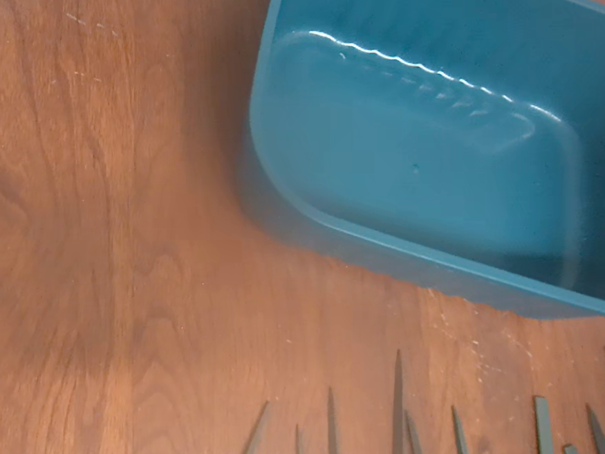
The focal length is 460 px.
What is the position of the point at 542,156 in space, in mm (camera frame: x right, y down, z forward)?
(146, -41, 366)

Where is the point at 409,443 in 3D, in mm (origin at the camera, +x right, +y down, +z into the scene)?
(55, 113, 277)

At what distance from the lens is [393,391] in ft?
0.924

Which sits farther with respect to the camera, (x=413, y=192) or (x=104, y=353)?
(x=413, y=192)

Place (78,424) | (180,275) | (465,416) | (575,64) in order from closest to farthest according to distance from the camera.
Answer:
(78,424), (180,275), (465,416), (575,64)

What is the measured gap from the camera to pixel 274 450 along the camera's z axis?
0.245m

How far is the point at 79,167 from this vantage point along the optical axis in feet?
0.805

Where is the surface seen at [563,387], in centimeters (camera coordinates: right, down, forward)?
(14.5, 9.1, 32.5)

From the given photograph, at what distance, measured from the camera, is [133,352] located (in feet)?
0.754

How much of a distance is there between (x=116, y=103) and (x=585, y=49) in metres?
0.280

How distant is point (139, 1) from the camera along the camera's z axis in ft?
0.948

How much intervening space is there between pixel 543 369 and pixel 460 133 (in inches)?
5.64

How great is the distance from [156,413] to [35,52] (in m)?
0.210

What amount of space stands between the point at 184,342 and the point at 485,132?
23.7 centimetres

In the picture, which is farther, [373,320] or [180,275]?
[373,320]

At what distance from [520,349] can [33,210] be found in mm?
295

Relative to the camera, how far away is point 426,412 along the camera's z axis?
0.286 meters

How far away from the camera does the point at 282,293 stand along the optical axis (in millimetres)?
272

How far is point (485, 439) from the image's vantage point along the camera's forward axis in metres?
0.295

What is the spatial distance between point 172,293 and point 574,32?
0.273 metres

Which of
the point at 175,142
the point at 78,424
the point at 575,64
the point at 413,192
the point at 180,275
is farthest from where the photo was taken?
the point at 575,64

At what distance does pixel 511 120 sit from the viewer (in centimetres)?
36.5

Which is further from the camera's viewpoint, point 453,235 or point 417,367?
point 453,235
